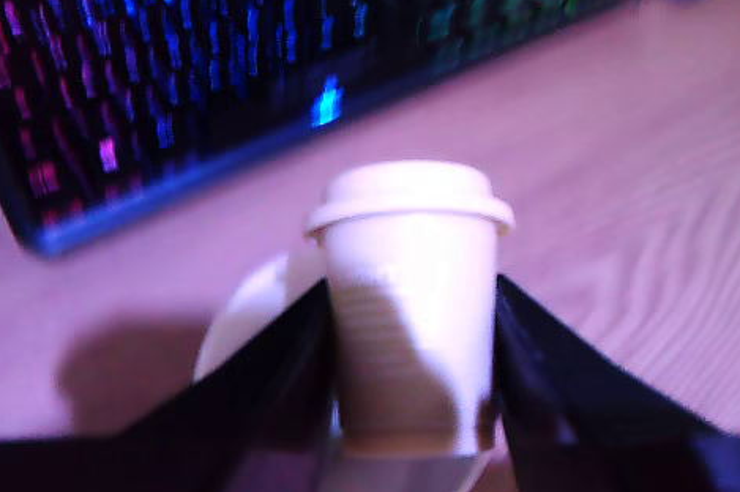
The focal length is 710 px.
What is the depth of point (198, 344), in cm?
27.1
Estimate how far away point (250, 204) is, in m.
0.311
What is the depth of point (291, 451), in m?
0.094
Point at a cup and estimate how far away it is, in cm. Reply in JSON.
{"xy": [406, 231], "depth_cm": 10.6}
